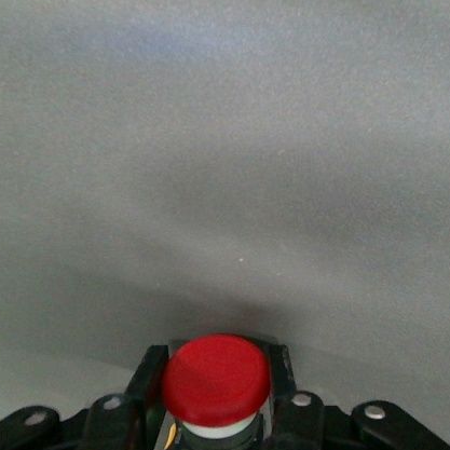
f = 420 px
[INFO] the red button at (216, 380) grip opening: 3.5cm
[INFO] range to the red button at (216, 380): 13.6cm
